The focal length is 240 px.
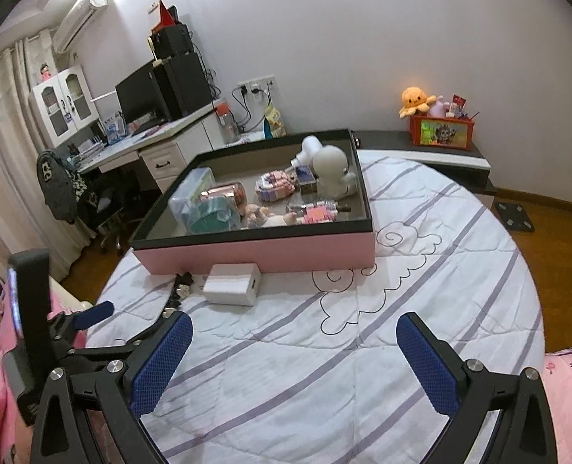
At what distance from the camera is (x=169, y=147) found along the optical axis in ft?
3.49

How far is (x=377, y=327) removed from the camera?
0.575 ft

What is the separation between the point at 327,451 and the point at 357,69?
139.0cm

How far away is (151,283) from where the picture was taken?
271 millimetres

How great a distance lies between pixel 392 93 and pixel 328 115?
0.39 m

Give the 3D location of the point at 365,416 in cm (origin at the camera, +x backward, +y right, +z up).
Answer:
(-12.5, 5.3, -12.5)

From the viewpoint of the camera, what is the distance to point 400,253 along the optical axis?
0.731 ft

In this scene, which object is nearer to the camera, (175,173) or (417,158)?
(417,158)

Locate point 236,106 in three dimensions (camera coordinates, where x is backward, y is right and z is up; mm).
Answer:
(-1360, -311, 781)

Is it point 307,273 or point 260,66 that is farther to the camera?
point 260,66

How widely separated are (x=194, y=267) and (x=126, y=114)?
1834 mm

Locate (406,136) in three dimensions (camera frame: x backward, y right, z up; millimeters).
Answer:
(-1106, 626, 513)

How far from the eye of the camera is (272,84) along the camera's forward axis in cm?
122.0

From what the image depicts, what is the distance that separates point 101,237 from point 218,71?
1868mm

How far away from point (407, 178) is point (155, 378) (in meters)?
0.35

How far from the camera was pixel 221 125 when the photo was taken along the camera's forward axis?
1.35 meters

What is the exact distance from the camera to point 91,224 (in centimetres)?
147.8

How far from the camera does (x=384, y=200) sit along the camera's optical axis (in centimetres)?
28.7

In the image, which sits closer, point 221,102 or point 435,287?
point 435,287

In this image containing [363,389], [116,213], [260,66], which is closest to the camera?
[363,389]

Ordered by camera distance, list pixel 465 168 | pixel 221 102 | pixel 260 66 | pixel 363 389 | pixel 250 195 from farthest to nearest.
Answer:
1. pixel 221 102
2. pixel 260 66
3. pixel 465 168
4. pixel 250 195
5. pixel 363 389

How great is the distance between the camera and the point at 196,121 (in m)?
1.18

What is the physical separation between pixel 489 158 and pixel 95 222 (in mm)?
2743
